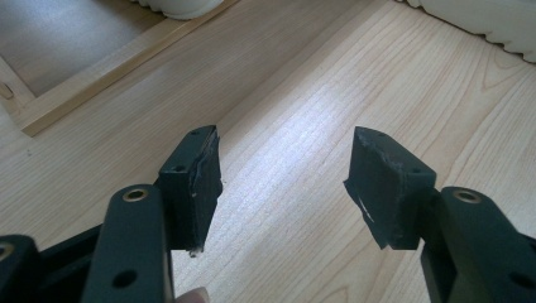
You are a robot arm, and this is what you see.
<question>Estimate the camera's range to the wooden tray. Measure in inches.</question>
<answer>8.9 inches</answer>
